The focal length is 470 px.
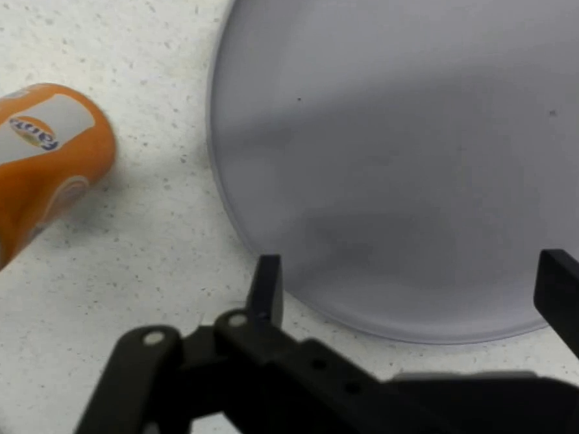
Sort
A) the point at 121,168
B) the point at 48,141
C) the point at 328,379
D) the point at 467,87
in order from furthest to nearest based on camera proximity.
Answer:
the point at 121,168, the point at 467,87, the point at 48,141, the point at 328,379

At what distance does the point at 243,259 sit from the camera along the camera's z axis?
0.29 meters

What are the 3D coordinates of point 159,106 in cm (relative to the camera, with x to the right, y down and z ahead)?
(-6.7, -5.8, 25.2)

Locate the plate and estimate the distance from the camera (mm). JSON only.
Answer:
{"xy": [465, 152], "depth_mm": 247}

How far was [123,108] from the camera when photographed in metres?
0.25

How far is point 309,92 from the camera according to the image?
9.42 inches

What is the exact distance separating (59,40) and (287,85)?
0.373 ft

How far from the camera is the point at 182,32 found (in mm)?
233

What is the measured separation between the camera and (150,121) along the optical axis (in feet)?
0.84

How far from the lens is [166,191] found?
275 millimetres

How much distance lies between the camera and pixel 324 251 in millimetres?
281

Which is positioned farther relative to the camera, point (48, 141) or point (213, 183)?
point (213, 183)

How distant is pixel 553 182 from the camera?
250mm

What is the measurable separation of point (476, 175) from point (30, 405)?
0.36m

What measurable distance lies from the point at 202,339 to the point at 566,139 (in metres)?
0.22

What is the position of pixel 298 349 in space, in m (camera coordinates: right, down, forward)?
(0.002, 0.027, 0.095)

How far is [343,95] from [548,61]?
0.10m

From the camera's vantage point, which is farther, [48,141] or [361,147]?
[361,147]
